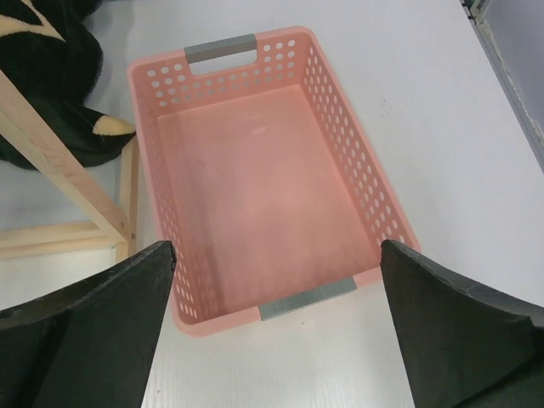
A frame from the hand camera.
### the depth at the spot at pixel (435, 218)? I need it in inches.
Roughly 16.1 inches.

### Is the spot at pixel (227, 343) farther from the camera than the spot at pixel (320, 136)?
Nope.

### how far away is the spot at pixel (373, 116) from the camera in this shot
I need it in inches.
Roughly 18.4 inches.

